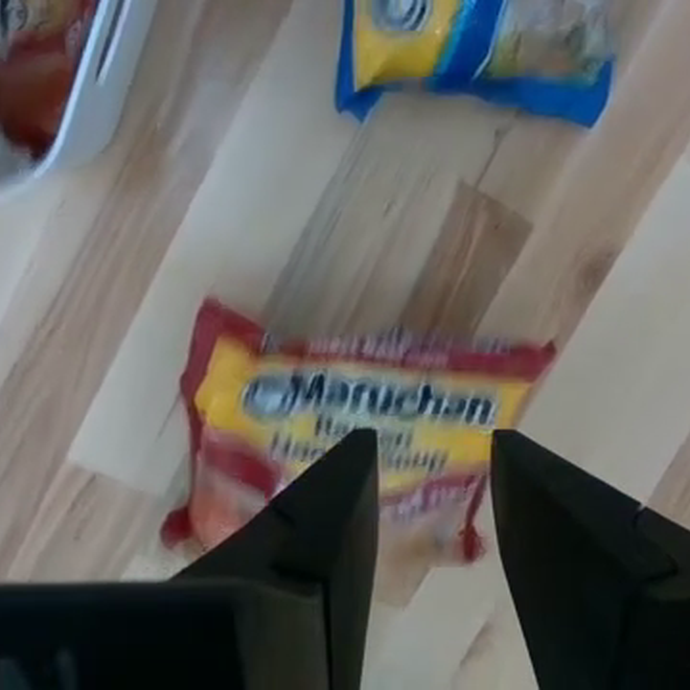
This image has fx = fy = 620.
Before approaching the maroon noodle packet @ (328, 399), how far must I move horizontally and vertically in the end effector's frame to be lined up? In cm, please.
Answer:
Left: 2.8 cm / down: 3.8 cm
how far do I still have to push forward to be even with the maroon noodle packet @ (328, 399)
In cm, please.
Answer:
10.8 cm
